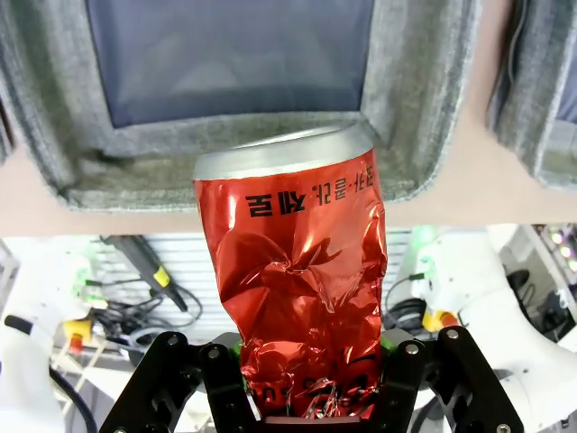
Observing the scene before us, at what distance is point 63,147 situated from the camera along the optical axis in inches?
8.17

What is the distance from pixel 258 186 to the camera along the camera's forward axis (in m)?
0.08

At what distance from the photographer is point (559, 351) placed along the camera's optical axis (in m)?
0.34

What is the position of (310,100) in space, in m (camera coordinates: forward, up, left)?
(0.247, 0.096, -0.018)

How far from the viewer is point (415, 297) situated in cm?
71.1

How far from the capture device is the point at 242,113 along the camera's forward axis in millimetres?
253

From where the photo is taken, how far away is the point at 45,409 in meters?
0.33

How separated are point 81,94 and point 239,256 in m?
0.23

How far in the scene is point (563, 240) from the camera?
5.346 feet

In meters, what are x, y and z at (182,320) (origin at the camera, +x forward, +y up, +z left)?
(0.739, -0.231, 0.249)

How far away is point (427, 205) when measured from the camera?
334mm

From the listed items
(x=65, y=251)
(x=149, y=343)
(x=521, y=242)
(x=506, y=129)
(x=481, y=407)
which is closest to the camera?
(x=481, y=407)

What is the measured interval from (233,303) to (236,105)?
19.6cm

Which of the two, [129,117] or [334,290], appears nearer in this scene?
[334,290]

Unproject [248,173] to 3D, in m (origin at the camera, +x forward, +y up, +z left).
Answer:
(0.081, 0.012, 0.010)

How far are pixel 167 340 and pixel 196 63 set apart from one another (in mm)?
197

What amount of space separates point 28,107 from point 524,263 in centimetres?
252.2

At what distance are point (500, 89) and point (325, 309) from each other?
27.0cm

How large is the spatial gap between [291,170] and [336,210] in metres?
0.02

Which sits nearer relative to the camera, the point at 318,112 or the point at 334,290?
the point at 334,290

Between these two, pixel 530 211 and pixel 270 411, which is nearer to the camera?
pixel 270 411

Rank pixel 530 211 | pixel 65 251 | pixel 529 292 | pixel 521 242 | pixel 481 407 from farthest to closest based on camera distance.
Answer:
pixel 529 292 → pixel 521 242 → pixel 65 251 → pixel 530 211 → pixel 481 407

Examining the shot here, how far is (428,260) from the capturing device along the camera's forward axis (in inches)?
22.64
